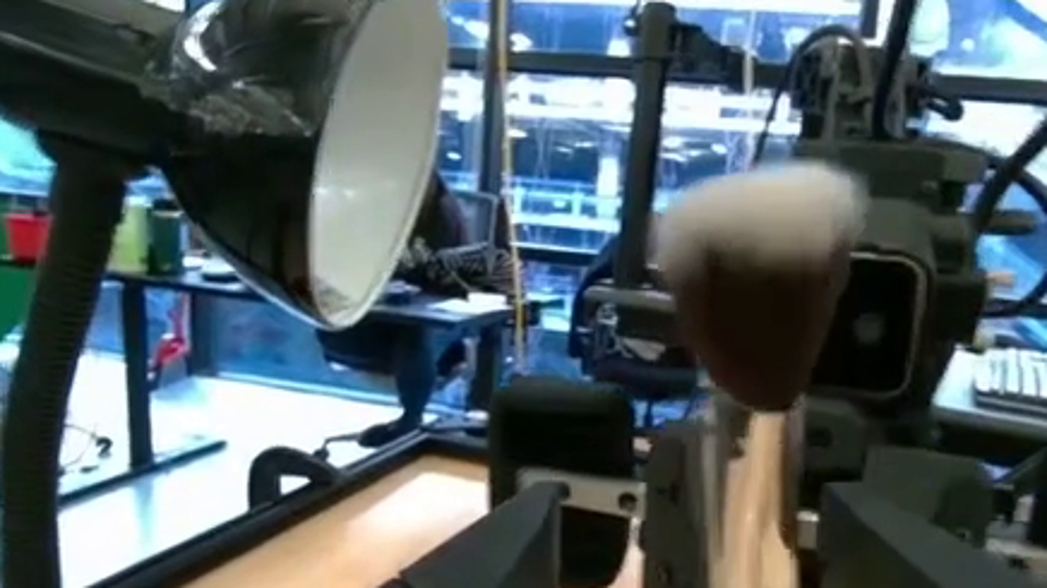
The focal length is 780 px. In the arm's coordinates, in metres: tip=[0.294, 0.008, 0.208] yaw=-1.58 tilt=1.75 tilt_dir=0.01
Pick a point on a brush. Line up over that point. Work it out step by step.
Brush: pixel (760, 229)
Where the gripper would land: (698, 519)
Gap right in the picture: about -0.001 m
Gap up in the picture: about -0.023 m, ignoring height (the point only appears above the landing spot because of the viewpoint)
Picture right, in the arm's axes = (cos(yaw), sin(yaw)) = (cos(-1.58), sin(-1.58)) = (-0.009, -1.000)
Picture up, in the arm's axes = (-sin(yaw), cos(yaw)) = (1.000, -0.009)
Move = gap right * picture right + gap up * picture up = -0.001 * (-0.009, -1.000) + (-0.023) * (1.000, -0.009) = (-0.023, 0.001) m
New position = tip + move = (0.294, 0.008) + (-0.023, 0.001) = (0.271, 0.009) m
Distance to move = sqrt((-0.023)^2 + 0.001^2) = 0.023 m
Already lined up (within 0.02 m)? 0.023 >= 0.02, so no
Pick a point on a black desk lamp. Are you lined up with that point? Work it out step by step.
Black desk lamp: pixel (265, 97)
Where the gripper would land: (698, 519)
Gap right in the picture: about -0.137 m
Gap up in the picture: about 0.159 m
Picture right, in the arm's axes = (cos(yaw), sin(yaw)) = (cos(-1.58), sin(-1.58)) = (-0.009, -1.000)
Picture up, in the arm's axes = (-sin(yaw), cos(yaw)) = (1.000, -0.009)
Move = gap right * picture right + gap up * picture up = -0.137 * (-0.009, -1.000) + 0.159 * (1.000, -0.009) = (0.160, 0.136) m
New position = tip + move = (0.294, 0.008) + (0.160, 0.136) = (0.454, 0.144) m
Distance to move = sqrt(0.160^2 + 0.136^2) = 0.210 m
Lined up (within 0.02 m)? 0.210 >= 0.02, so no
